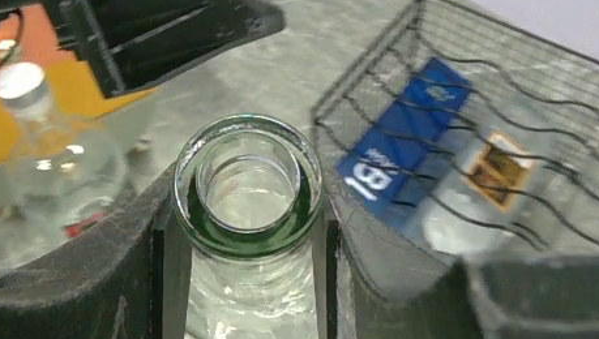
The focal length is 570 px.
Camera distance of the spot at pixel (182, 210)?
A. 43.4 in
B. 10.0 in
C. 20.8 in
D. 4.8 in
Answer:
D
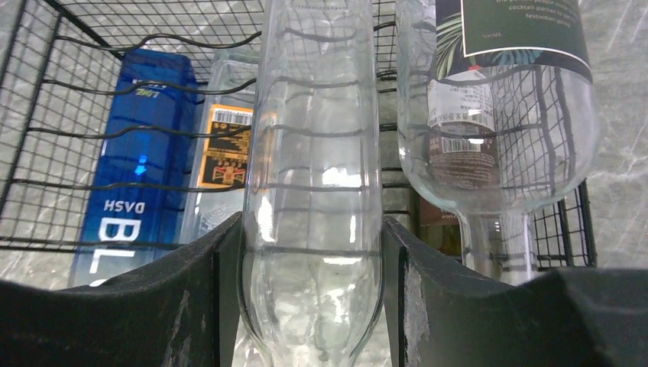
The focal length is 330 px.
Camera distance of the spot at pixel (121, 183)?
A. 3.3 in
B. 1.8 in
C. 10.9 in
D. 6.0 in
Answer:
C
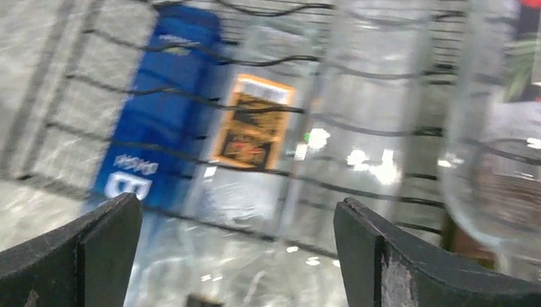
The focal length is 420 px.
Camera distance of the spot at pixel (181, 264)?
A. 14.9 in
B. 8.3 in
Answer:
A
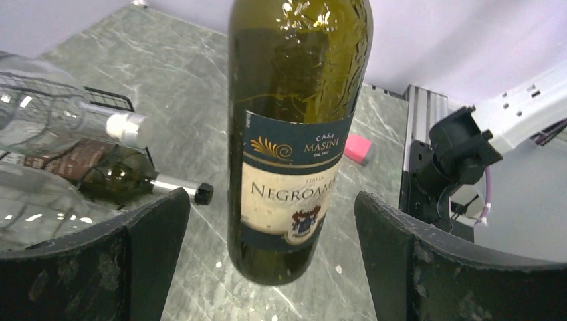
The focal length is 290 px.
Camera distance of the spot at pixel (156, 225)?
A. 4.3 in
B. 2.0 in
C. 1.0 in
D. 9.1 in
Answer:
A
